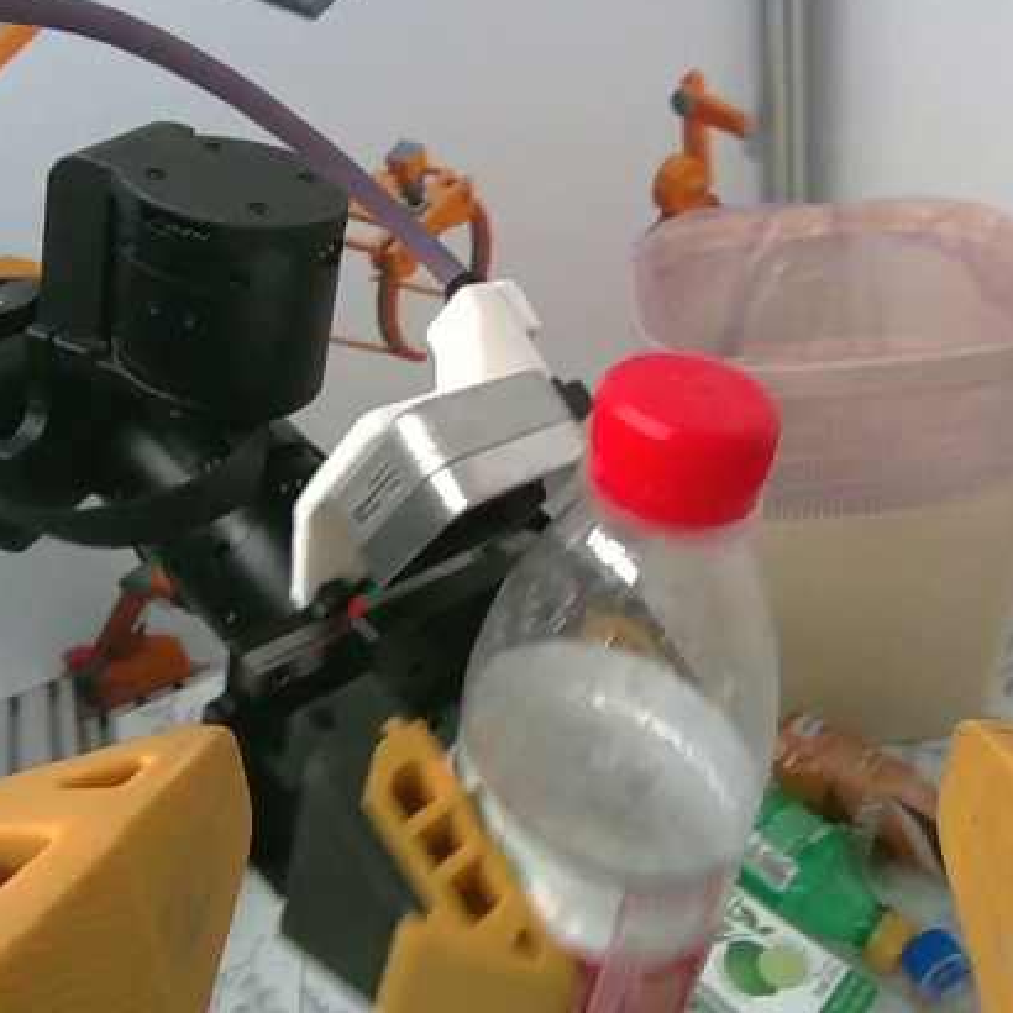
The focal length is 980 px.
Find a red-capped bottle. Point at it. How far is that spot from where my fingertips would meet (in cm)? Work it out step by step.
Where the fingertips would meet: at (594, 772), depth ≈ 9.4 cm
Red-capped bottle: at (611, 693), depth ≈ 17.5 cm
Forward = object depth - fingertip depth = 17.5 - 9.4 = 8.1 cm
Right of the fingertips ≈ 0.4 cm
Down from the fingertips ≈ 1.5 cm
Straight-line distance = √(forward² + right² + down²) = √(8.1² + 0.4² + 1.5²) = 8.2 cm
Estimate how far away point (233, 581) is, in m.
0.249
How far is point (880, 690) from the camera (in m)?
0.620
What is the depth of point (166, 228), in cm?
22.7
